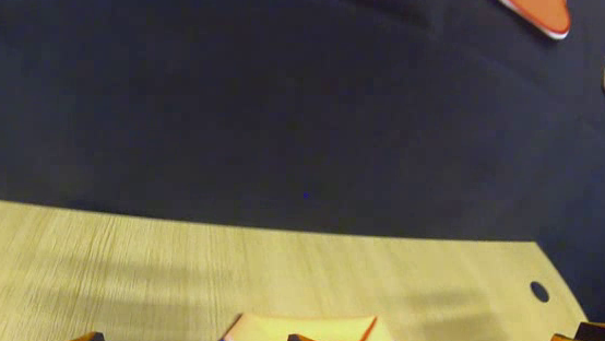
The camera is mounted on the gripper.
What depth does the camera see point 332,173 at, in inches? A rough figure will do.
17
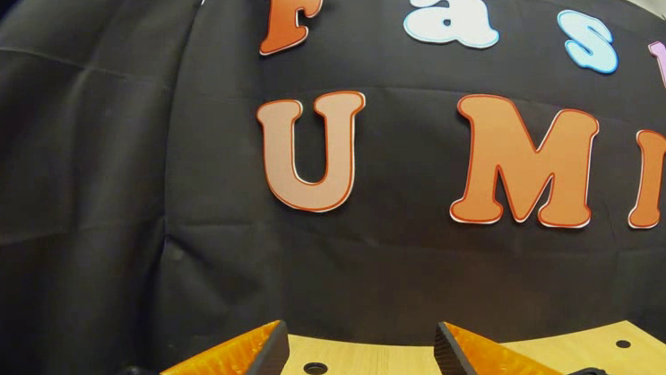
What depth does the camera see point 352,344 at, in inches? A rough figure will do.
25
